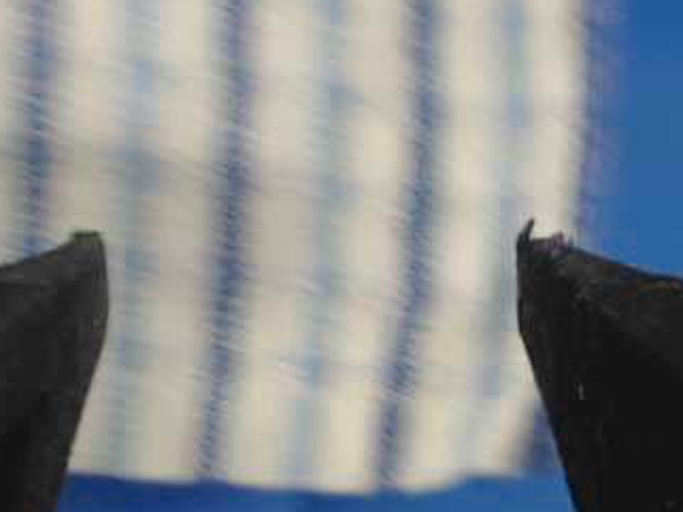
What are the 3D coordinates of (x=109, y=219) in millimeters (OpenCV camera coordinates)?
(-33, -5, 192)

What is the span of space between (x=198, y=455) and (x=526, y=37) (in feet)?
0.268

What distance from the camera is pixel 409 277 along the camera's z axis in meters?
0.210

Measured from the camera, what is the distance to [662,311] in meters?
0.127

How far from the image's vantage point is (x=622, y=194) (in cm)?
22.3

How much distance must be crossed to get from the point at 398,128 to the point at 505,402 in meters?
0.049

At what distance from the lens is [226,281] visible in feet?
0.658

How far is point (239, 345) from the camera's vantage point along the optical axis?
20.3 cm

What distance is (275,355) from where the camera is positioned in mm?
205

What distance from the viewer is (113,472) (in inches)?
7.94

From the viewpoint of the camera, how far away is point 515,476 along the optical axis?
22.6cm

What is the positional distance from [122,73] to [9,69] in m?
0.016

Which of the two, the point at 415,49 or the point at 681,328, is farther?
the point at 415,49

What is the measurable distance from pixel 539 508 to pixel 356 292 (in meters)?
0.052

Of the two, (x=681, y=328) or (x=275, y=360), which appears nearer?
(x=681, y=328)

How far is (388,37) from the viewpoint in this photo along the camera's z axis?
20.2cm

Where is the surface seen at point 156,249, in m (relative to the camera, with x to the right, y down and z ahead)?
(-0.027, -0.001, 0.196)

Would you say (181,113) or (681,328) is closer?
(681,328)

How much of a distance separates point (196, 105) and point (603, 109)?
6.7 centimetres

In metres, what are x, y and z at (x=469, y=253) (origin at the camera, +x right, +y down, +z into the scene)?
(0.020, 0.000, 0.213)

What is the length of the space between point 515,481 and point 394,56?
7.4cm
